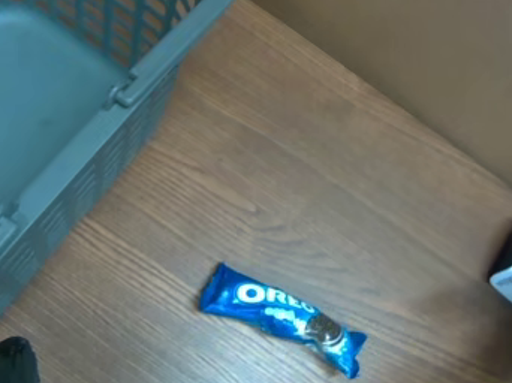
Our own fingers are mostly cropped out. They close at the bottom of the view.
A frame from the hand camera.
What side-to-side motion aligns the claw with the blue packet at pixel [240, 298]? -> Left: 5.0 centimetres
Ignoring left-right and up-down, how far ahead of the fingers along the approach axis is the blue packet? -> 34.4 centimetres
